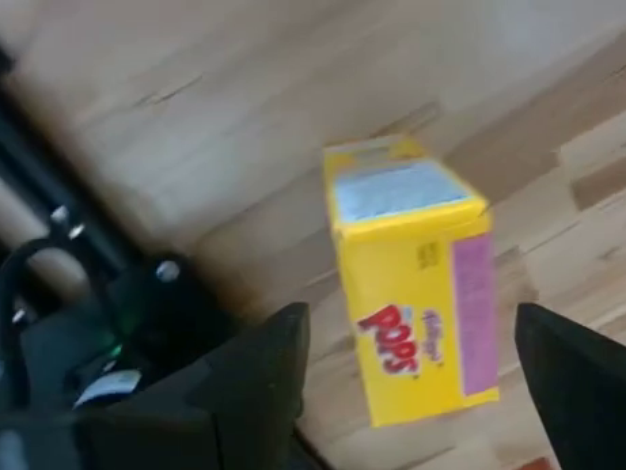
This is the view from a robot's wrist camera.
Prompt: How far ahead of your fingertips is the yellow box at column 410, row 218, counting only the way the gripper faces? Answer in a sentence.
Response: The axial distance from the jaws to the yellow box at column 410, row 218 is 1.2 cm.

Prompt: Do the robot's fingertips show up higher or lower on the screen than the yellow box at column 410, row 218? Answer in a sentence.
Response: In the frame, the robot's fingertips appear lower than the yellow box at column 410, row 218.

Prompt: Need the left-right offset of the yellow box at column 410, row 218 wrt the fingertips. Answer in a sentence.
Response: Taken left-right from the claw, the yellow box at column 410, row 218 is located 0.2 cm left.

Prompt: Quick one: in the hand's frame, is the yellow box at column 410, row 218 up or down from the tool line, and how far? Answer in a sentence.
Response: For the arm to point straight at the yellow box at column 410, row 218, its up/down shift in the gripper's own frame is 2.4 cm up.

